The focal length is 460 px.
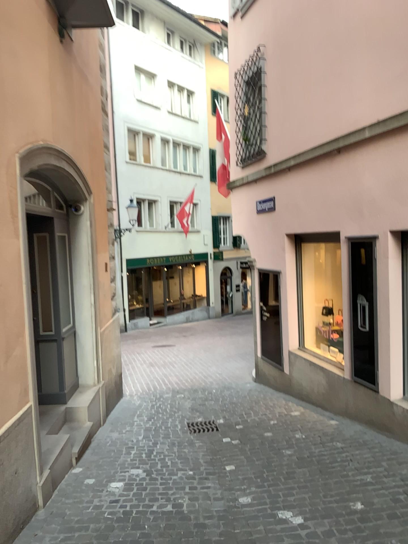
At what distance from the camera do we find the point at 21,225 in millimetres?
3211

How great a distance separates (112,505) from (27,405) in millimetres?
1016

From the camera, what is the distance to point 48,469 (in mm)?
3734

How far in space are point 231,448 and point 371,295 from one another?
2147mm

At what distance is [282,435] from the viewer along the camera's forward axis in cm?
489

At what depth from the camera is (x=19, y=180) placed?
3.20 metres

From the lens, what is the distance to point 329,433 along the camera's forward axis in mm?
4855

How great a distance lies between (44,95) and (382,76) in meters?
3.22

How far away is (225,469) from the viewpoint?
4.09m

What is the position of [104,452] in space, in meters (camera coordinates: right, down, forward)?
(-1.00, 1.81, 4.53)

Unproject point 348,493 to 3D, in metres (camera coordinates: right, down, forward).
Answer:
(1.09, 1.70, 3.47)

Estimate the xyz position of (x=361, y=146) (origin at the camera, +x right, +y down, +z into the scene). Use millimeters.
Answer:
(1642, -1300, 4781)

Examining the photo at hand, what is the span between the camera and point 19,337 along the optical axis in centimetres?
317

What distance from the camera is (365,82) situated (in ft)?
15.3

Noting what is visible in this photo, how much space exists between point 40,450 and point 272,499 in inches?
72.9

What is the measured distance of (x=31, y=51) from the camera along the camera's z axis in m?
3.73

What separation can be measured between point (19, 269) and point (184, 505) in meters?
2.13
